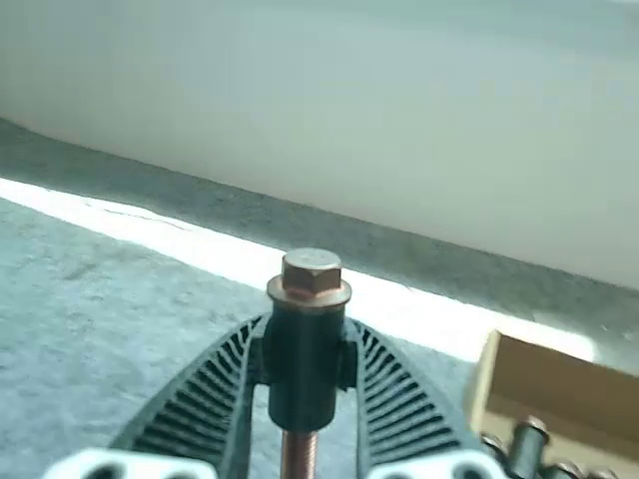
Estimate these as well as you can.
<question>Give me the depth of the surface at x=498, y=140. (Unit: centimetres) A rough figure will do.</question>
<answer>43 cm</answer>
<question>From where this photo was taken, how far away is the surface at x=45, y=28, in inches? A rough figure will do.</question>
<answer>22 in</answer>
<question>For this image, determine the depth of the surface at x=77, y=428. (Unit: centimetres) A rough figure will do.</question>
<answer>24 cm</answer>
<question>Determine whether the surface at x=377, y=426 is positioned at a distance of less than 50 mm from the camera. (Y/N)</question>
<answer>N</answer>
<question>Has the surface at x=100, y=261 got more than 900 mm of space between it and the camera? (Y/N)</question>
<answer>N</answer>
